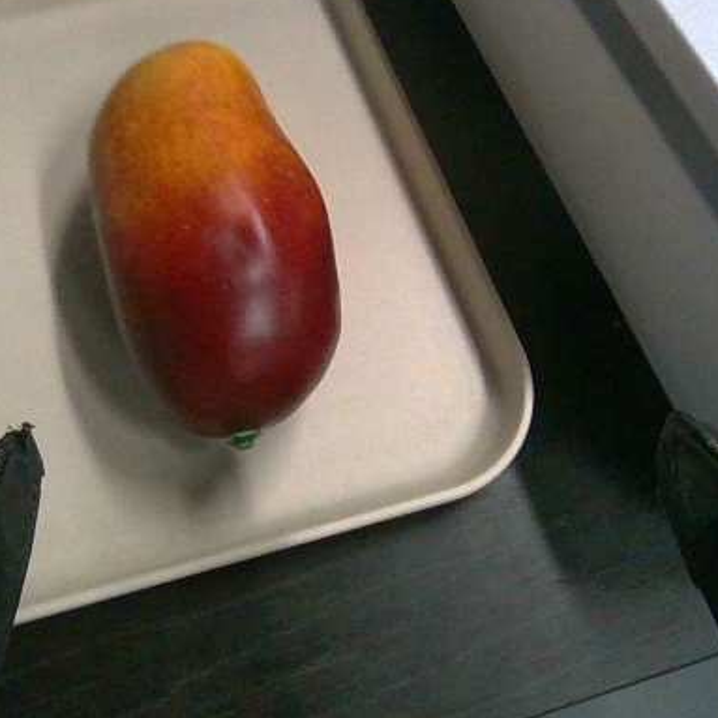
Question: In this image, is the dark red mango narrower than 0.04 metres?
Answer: No

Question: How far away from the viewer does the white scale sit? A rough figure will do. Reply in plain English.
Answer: The white scale is at a depth of 0.16 metres.

